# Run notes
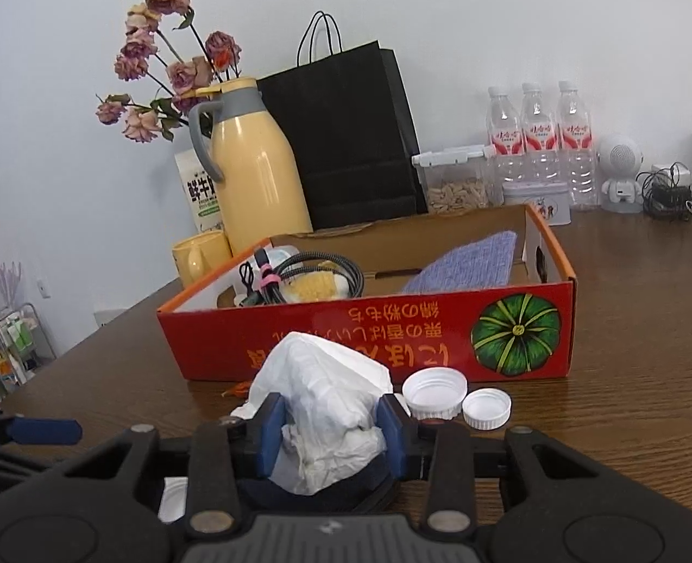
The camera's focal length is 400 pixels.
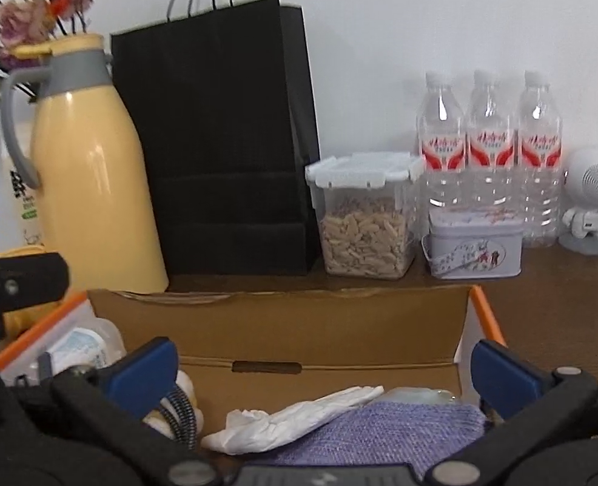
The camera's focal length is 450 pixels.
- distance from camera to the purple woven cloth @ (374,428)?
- 20.2 cm
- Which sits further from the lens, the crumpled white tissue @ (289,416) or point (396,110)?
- Point (396,110)
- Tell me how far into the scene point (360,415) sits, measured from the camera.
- 21.5 cm
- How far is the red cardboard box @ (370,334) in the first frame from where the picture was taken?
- 26.9 cm
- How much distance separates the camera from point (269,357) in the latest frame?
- 36.2 cm
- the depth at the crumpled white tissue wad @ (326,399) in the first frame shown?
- 12.9 cm
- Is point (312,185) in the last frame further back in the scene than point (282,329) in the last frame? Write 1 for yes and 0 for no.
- 1
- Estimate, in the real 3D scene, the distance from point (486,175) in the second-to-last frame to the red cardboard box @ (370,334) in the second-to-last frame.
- 42.9 cm
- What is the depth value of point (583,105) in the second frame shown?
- 49.7 cm
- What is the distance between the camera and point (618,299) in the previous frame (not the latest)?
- 31.7 cm
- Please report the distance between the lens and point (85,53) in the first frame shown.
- 89.2 cm
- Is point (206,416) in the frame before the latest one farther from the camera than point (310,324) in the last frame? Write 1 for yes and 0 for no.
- 0
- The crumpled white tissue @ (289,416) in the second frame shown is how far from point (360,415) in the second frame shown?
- 4.3 cm
